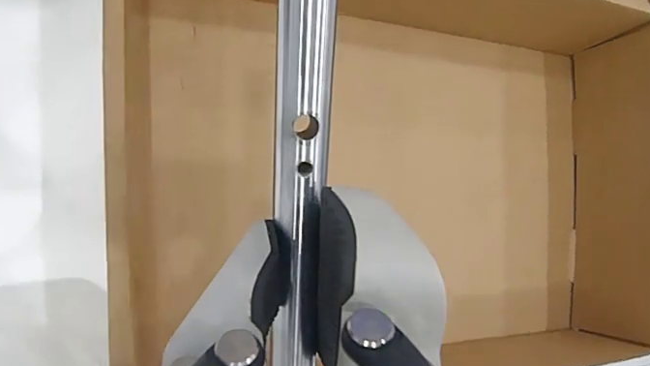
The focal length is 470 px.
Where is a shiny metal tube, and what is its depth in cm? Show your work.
Position in the image: (309, 54)
Edge pixels: (275, 166), (326, 168)
Apparent size = √((326 − 275)² + (168 − 166)²) = 51 px
Real size ≈ 1.2 cm
Depth = focal length × real size / apparent size = 470 × 1.2 / 51 = 11.1 cm
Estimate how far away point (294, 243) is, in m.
0.118
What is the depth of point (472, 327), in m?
0.310
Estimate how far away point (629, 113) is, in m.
0.307
